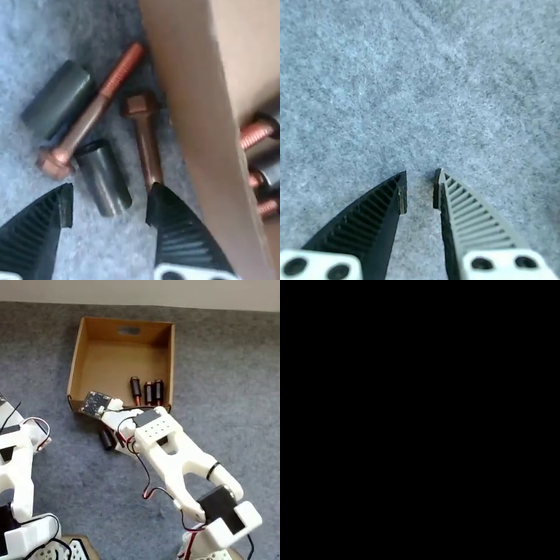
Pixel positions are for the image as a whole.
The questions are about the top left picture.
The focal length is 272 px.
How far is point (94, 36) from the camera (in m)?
0.13
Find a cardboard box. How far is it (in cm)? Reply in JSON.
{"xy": [192, 114], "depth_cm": 10.5}
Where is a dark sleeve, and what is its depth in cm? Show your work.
Pixel: (103, 177)
Opposite edges: (89, 144), (119, 214)
Apparent span = sqrt((119 - 89)^2 + (214 - 144)^2) = 76 px
Physical span: about 3.6 cm
Depth = focal length * physical span / apparent span = 272 * 3.6 / 76 = 12.9 cm
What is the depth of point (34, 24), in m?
0.12
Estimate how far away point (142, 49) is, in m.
0.12
